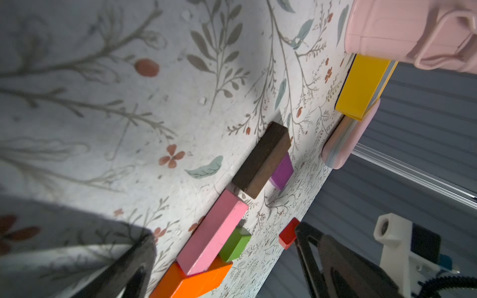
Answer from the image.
Prompt: What's the camera's distance to the orange bar at pixel column 178, row 286?
A: 11.5 centimetres B: 7.8 centimetres C: 5.3 centimetres D: 17.1 centimetres
Response: A

Prompt: What's your best estimate of how long the brown block at pixel column 259, row 167 is?
A: 5.9 centimetres B: 2.8 centimetres C: 1.3 centimetres
Response: A

Prompt: I'm wondering whether the pink block at pixel column 196, row 257 is less wide than 5 centimetres.
A: Yes B: No
Response: A

Prompt: Which lies at a shorter distance from the camera: the purple block at pixel column 282, row 174 or the pink block at pixel column 196, row 257?
A: the pink block B: the purple block
Response: A

Prompt: What's the depth to the brown block at pixel column 259, row 167?
A: 28.4 centimetres B: 13.1 centimetres
Response: B

